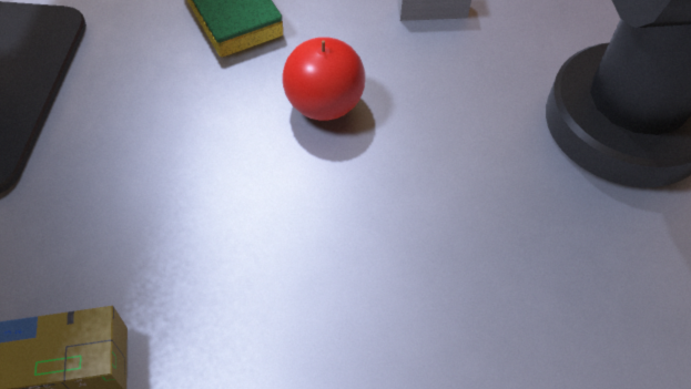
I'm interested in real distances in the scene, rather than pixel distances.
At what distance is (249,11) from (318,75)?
0.135 metres

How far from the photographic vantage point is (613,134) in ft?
1.751

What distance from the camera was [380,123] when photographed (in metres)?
0.581

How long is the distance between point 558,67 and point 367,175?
21.2cm

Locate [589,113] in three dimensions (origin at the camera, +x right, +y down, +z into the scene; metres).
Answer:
(0.192, -0.064, 0.545)

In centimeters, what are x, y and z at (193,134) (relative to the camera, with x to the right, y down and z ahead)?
(-13.0, -5.1, 57.2)

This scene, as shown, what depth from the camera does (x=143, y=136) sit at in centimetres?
56.9

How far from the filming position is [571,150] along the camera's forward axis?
55.2cm

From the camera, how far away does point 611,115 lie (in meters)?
0.537

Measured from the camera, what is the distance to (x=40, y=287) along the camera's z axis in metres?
0.491

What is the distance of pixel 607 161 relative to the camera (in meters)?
0.532

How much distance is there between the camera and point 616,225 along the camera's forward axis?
0.530m

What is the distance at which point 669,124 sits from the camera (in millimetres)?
526

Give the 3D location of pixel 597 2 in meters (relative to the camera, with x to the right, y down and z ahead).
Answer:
(0.243, -0.186, 0.668)
